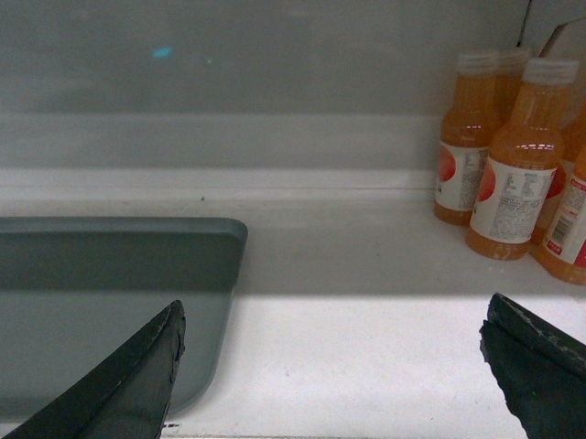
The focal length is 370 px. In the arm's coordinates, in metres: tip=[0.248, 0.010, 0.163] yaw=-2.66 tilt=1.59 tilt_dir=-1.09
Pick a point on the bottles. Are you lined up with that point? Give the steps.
Bottles: at (512, 174)
Going straight down, the gripper lands: below the image
Error right in the image: about 0.195 m
Error up in the image: about 0.260 m
Image right, in the arm's axes = (cos(yaw), sin(yaw)) = (cos(-2.66), sin(-2.66)) = (-0.886, -0.463)
Image up, in the arm's axes = (-sin(yaw), cos(yaw)) = (0.463, -0.886)
Move = error right * image right + error up * image up = 0.195 * (-0.886, -0.463) + 0.260 * (0.463, -0.886) = (-0.052, -0.321) m
Target = tip + move = (0.248, 0.010) + (-0.052, -0.321) = (0.196, -0.311) m
Length of the move = sqrt((-0.052)^2 + (-0.321)^2) = 0.325 m
Lined up (within 0.02 m)? 0.325 >= 0.02, so no
